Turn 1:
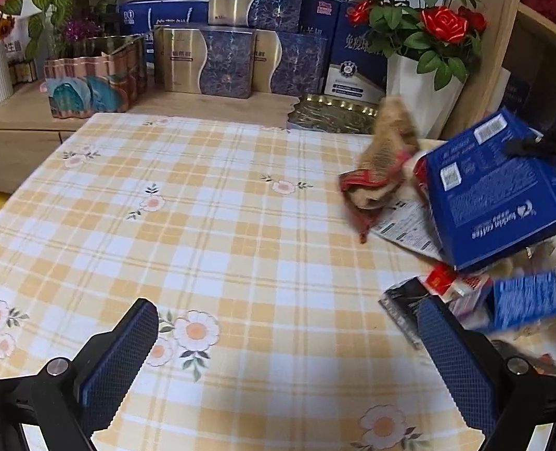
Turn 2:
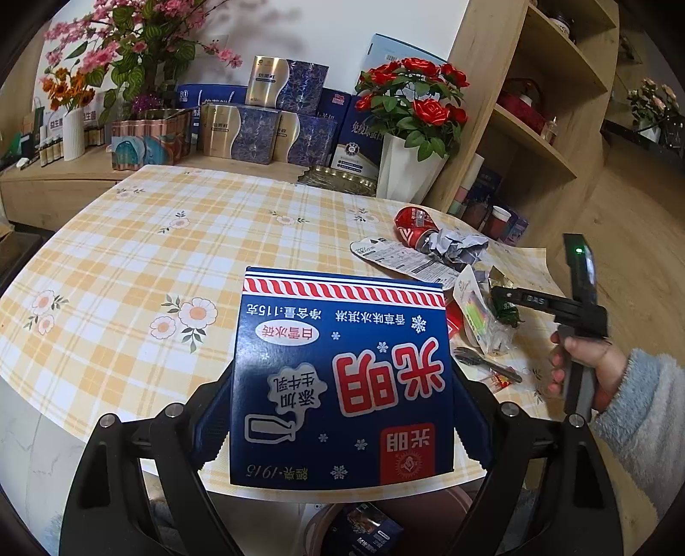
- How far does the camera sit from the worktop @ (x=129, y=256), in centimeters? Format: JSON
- {"estimate_cm": 24.7}
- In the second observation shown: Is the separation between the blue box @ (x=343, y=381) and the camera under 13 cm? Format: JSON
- {"estimate": true}
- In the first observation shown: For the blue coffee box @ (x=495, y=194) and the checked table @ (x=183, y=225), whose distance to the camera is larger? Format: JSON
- {"estimate": "checked table"}
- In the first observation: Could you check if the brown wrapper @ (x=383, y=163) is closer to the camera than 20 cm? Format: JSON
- {"estimate": false}
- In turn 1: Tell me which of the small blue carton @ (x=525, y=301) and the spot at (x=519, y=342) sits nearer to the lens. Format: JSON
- {"estimate": "small blue carton @ (x=525, y=301)"}
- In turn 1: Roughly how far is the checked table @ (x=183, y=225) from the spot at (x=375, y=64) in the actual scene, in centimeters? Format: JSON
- {"estimate_cm": 66.5}
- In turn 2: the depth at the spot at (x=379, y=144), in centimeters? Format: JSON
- {"estimate_cm": 76.3}
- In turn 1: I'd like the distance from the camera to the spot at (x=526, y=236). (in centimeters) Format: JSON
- {"estimate_cm": 21.3}
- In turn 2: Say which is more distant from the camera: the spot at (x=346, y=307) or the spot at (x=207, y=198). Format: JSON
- {"estimate": "spot at (x=207, y=198)"}
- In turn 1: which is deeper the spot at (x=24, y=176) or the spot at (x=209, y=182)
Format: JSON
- {"estimate": "spot at (x=24, y=176)"}
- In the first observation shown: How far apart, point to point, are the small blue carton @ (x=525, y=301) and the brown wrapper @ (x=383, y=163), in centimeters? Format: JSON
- {"estimate_cm": 20.2}
